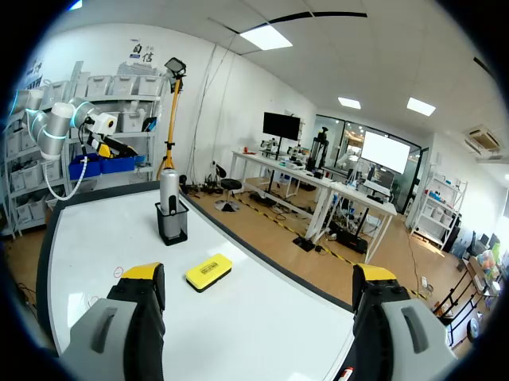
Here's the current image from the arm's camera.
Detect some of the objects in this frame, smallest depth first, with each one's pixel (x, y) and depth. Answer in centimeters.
yellow whiteboard eraser: [201, 277], 30.1 cm
black metal holder: [172, 228], 38.9 cm
white desk: [387, 209], 131.0 cm
white projection screen: [388, 152], 149.1 cm
white metal shelf: [147, 169], 163.8 cm
white desk: [324, 185], 166.5 cm
black stool: [229, 185], 207.8 cm
black monitor: [282, 125], 238.1 cm

